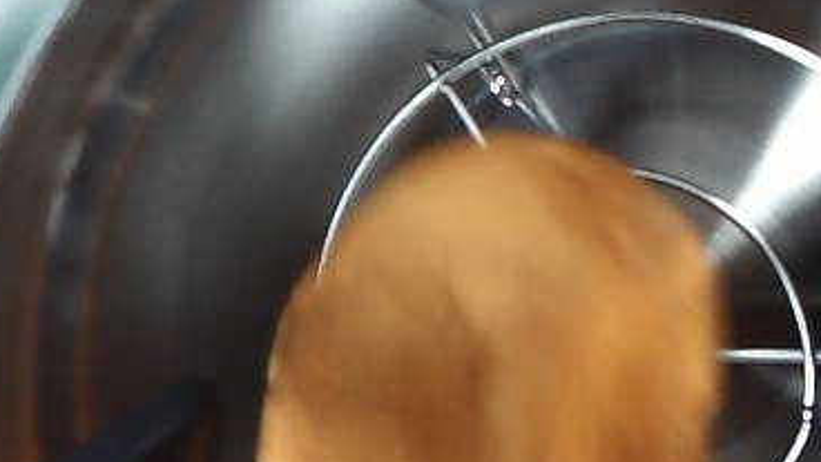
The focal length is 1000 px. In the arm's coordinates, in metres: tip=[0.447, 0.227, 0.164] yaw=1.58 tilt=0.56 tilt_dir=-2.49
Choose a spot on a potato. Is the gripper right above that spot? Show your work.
Potato: at (483, 427)
Going straight down, the gripper lands at: (528, 408)
Gap right in the image ~ 0.000 m
Gap up in the image ~ 0.000 m
Image right, in the arm's axes = (cos(yaw), sin(yaw)) = (cos(1.58), sin(1.58)) = (-0.009, 1.000)
Image up, in the arm's axes = (-sin(yaw), cos(yaw)) = (-1.000, -0.009)
Move = gap right * image right + gap up * image up = 0.000 * (-0.009, 1.000) + 0.000 * (-1.000, -0.009) = (0.000, 0.000) m
Target = tip + move = (0.447, 0.227) + (0.000, 0.000) = (0.447, 0.227) m
Length of the move = sqrt(0.000**2 + 0.000**2) = 0.000 m
Lined up (within 0.02 m)? 0.000 < 0.02, so yes
